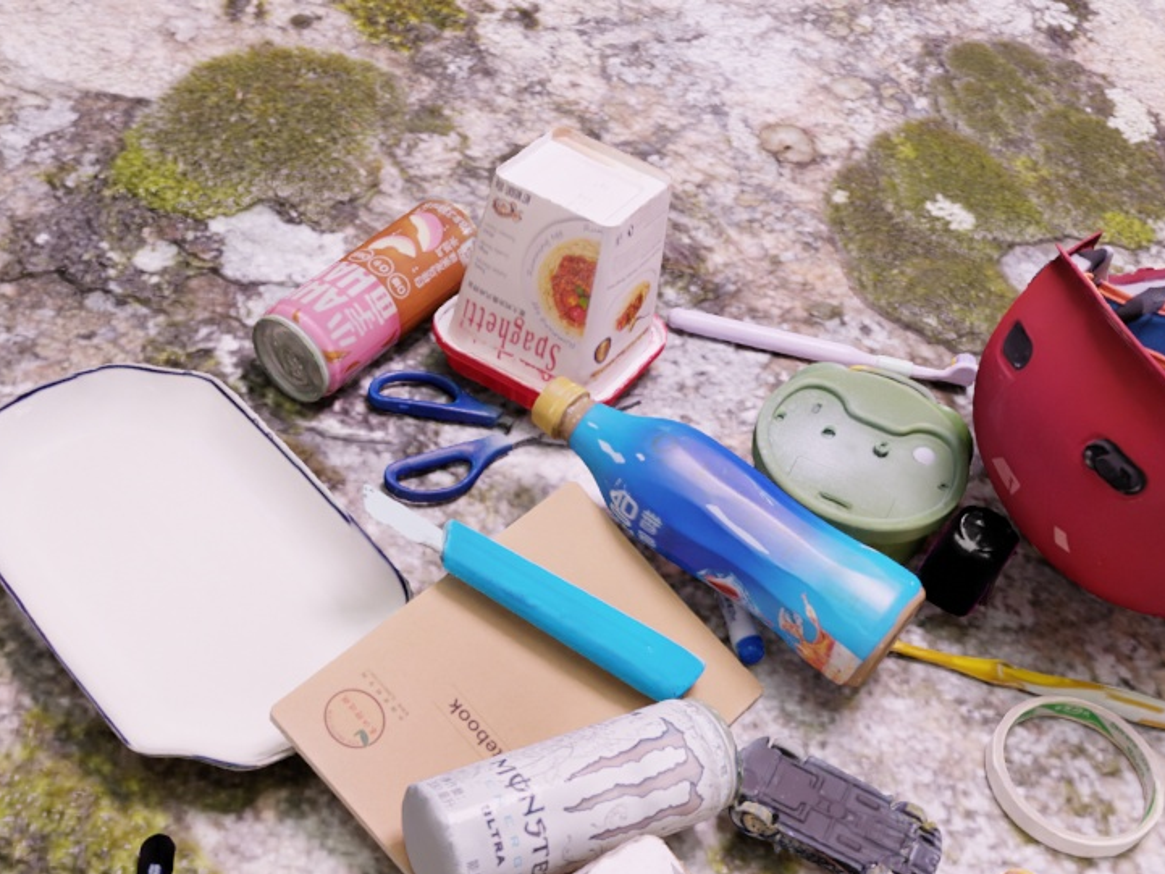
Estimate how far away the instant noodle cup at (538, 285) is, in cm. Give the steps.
Opposite edges: (530, 143), (530, 406)
Physical span parallel to the image plane ≈ 14.7 cm
Span in pixels = 406 − 143 = 263 px
Focal length ≈ 1480 px
Distance from the camera = focal length × physical span ÷ span in pixels = 1480 × 14.7 ÷ 263 = 82.7 cm
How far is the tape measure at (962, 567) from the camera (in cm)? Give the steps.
Opposite edges: (995, 509), (936, 606)
Physical span parallel to the image plane ≈ 6.0 cm
Span in pixels = √((995 − 936)² + (606 − 509)²) = 114 px
Distance from the camera = focal length × physical span ÷ span in pixels = 1480 × 6.0 ÷ 114 = 77.9 cm
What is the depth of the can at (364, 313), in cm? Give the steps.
Opposite edges: (268, 377), (469, 217)
Physical span parallel to the image plane ≈ 14.8 cm
Span in pixels = √((469 − 268)² + (377 − 217)²) = 257 px
Distance from the camera = focal length × physical span ÷ span in pixels = 1480 × 14.8 ÷ 257 = 85.2 cm
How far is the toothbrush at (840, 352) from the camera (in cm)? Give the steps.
Opposite edges: (667, 322), (977, 373)
Physical span parallel to the image plane ≈ 19.1 cm
Span in pixels = √((977 − 667)² + (373 − 322)²) = 314 px
Distance from the camera = focal length × physical span ÷ span in pixels = 1480 × 19.1 ÷ 314 = 90.0 cm
